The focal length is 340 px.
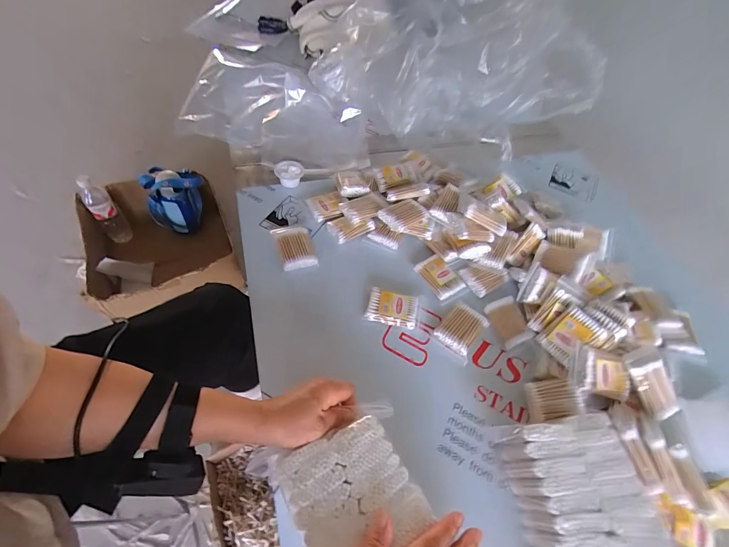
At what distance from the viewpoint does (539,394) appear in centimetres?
46.4

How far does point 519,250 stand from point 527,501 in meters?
0.356

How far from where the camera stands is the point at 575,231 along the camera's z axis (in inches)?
22.71

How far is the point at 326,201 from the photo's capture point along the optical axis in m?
0.626

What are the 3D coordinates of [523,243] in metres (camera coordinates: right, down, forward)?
(0.264, -0.050, 0.569)

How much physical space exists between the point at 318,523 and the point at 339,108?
75.9cm

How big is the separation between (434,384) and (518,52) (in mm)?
602

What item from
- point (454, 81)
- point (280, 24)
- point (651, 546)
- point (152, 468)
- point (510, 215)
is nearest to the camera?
point (152, 468)

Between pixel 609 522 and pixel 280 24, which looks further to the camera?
pixel 280 24

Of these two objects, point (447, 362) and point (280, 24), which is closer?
point (447, 362)

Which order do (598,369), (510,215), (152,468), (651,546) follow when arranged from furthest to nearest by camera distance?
(510,215), (598,369), (651,546), (152,468)

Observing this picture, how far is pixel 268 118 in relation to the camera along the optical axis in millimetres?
750

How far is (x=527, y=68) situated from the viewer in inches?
25.59

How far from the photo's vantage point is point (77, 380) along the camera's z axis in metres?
0.285

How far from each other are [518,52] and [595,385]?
0.576 meters

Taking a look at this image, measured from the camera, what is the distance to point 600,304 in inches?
19.98

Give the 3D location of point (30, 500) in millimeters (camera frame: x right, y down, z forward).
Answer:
(-285, 194, 294)

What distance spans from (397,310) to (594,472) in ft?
0.951

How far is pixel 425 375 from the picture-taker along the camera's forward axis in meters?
0.485

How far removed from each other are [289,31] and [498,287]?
3.064ft

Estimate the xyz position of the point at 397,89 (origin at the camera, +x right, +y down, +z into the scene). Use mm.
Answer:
(62, -349, 652)

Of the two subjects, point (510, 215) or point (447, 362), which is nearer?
point (447, 362)

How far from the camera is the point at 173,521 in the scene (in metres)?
0.701
